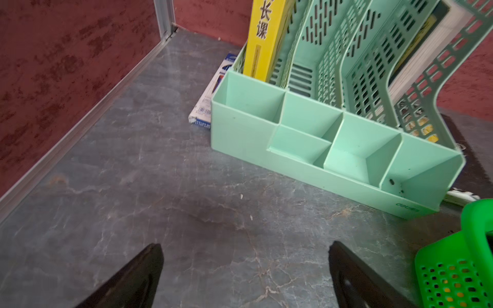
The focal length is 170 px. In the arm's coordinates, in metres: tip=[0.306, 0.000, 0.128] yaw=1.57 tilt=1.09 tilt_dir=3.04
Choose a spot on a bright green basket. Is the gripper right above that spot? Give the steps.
Bright green basket: at (445, 258)
Where the gripper would land: (224, 266)
Offset right in the picture: about 0.245 m
Offset up in the picture: about 0.006 m
Picture right, in the arm's axes = (cos(yaw), sin(yaw)) = (cos(1.57), sin(1.57)) = (0.001, 1.000)
Picture up, in the arm's axes = (-sin(yaw), cos(yaw)) = (-1.000, 0.001)
Move = offset right * picture right + offset up * picture up = 0.245 * (0.001, 1.000) + 0.006 * (-1.000, 0.001) = (-0.006, 0.245) m
New position = tip + move = (0.306, 0.000) + (-0.006, 0.245) = (0.300, 0.245) m
Distance to move = sqrt((-0.006)^2 + 0.245^2) = 0.245 m
Lined up (within 0.02 m)? 0.245 >= 0.02, so no
